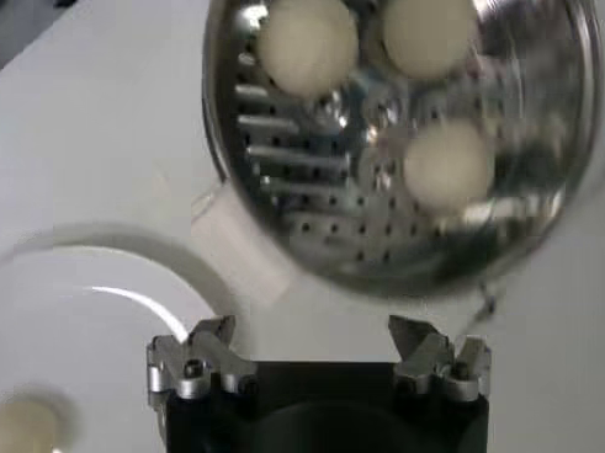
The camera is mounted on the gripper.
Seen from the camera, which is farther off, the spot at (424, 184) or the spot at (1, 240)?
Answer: spot at (1, 240)
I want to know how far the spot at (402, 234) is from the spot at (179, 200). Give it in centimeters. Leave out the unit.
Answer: 24.7
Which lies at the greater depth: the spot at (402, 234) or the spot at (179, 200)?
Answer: spot at (179, 200)
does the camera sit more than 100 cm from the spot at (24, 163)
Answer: Nope
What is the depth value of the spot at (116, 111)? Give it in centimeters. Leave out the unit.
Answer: 42.9
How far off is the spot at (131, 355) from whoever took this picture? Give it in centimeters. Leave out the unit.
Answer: 44.5
